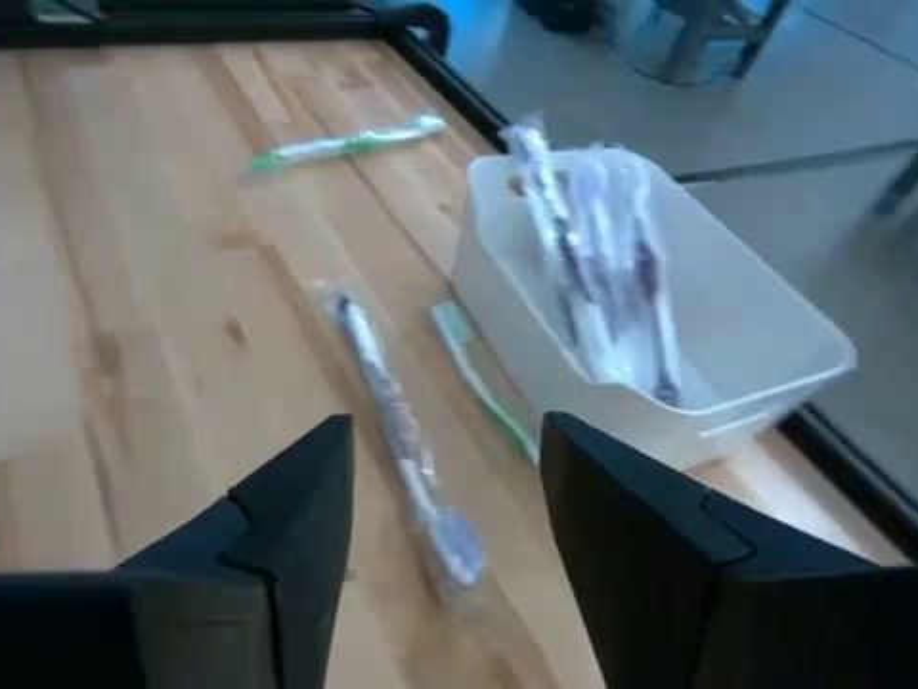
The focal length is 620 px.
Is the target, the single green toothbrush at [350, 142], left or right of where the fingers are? left
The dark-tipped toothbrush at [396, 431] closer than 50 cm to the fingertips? yes
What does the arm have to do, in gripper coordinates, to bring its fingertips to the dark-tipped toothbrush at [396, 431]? left: 1.4 cm / down: 10.0 cm / forward: 18.6 cm
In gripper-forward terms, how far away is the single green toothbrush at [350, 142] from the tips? 42.2 cm
